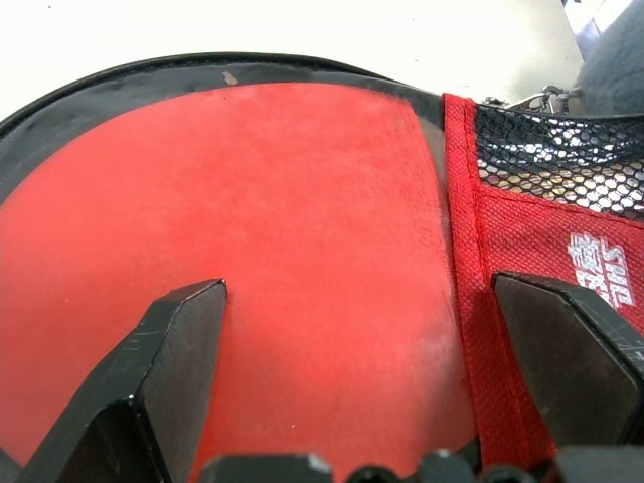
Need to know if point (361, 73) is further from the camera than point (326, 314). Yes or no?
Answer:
yes
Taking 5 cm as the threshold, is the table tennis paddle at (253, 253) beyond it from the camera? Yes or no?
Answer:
yes
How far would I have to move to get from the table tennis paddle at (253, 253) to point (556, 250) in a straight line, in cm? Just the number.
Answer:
9.0
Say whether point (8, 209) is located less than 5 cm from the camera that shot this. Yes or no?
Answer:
no
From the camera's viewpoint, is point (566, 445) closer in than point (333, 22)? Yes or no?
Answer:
yes
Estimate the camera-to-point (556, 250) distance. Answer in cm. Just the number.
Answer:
11.7
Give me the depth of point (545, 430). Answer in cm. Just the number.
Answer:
9.0
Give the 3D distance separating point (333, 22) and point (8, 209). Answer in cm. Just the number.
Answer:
16.9
